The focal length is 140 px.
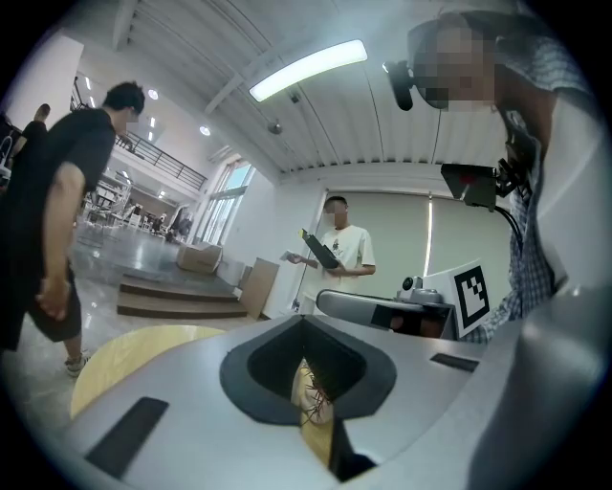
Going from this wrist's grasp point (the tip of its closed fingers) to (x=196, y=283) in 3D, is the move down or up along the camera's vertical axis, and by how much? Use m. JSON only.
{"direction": "down", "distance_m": 0.581}

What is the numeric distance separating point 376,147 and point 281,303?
273.0 cm

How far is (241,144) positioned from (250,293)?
261.6cm

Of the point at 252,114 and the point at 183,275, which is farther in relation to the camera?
the point at 183,275

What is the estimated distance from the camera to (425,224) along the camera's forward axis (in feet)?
5.53

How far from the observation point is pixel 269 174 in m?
2.68

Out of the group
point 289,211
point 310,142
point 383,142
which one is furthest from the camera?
point 289,211

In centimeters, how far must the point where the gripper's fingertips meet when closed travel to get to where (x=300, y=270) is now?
223.6

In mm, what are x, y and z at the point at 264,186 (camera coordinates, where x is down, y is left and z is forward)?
(-1427, 938, 3238)

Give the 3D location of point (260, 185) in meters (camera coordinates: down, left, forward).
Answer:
(-1.494, 1.061, 3.321)

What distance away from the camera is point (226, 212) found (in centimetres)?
408.3

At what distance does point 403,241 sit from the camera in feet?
5.85

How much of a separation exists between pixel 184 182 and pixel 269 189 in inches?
142.50

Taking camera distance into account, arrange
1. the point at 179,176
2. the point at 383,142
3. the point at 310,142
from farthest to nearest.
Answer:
the point at 179,176 > the point at 310,142 > the point at 383,142

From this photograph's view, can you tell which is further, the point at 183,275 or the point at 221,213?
the point at 221,213

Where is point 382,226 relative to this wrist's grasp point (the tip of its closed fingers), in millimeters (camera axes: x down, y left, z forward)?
(-344, -1140, 1860)

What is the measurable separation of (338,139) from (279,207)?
5.306 feet

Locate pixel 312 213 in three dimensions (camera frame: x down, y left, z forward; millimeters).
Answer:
(-551, -142, 2438)

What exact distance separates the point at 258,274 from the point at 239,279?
547mm

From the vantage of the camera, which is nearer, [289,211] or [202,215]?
[289,211]

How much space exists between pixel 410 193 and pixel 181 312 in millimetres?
3524

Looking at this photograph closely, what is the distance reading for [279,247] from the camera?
100.69 inches

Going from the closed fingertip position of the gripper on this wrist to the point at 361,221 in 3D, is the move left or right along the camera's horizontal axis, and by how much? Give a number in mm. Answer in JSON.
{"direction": "right", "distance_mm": 886}

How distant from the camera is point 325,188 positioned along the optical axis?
2515 millimetres

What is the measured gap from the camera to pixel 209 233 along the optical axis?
13.720ft

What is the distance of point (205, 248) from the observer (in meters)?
2.67

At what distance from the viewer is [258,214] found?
10.020 feet
